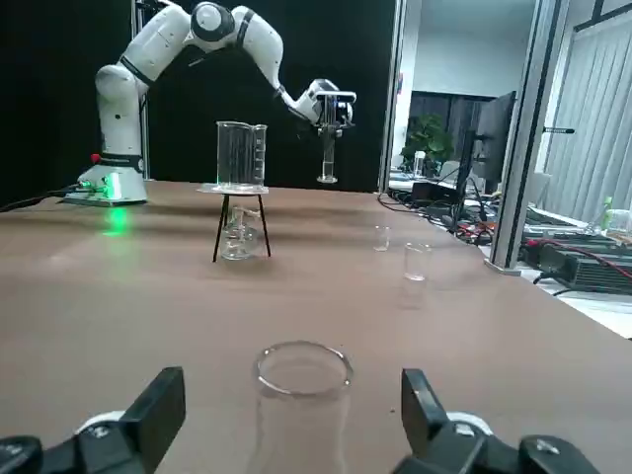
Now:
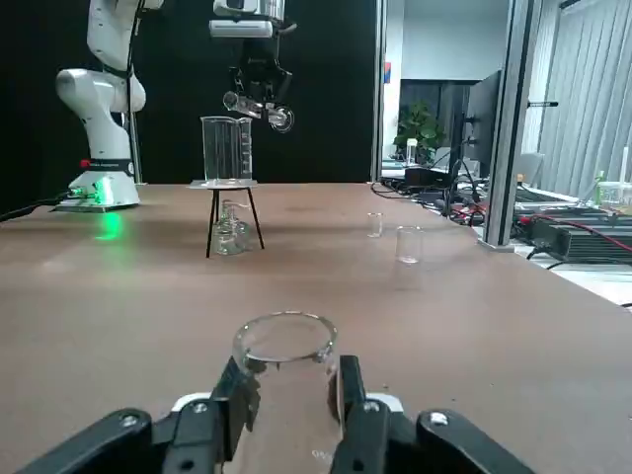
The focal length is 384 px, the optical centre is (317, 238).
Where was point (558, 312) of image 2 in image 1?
[565, 342]
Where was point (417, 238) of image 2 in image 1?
[424, 256]
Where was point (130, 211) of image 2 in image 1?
[137, 208]
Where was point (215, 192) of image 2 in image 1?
[226, 196]
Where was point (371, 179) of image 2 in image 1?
[379, 189]
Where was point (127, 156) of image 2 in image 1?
[138, 152]
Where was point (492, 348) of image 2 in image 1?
[498, 376]
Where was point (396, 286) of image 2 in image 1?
[402, 304]
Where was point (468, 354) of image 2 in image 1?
[474, 381]
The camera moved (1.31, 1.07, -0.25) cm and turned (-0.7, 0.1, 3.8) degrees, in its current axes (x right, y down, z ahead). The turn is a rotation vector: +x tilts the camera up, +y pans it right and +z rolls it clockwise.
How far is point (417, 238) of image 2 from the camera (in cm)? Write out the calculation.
Same point in image 1: (424, 256)
Lens distortion: small
Without the rotation = (424, 256) rotated by (0.7, -0.1, -3.8) degrees = (424, 244)
Shift in x = 424 - 417 = 7 px, too small to triangulate
Depth by eye ≈ 68.3 cm
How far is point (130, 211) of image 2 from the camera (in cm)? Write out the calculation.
Same point in image 1: (137, 208)
Lens distortion: small
Without the rotation = (137, 208) rotated by (0.7, -0.1, -3.8) degrees = (134, 215)
Shift in x = 134 - 130 = 4 px, too small to triangulate
Depth by eye ≈ 113.5 cm
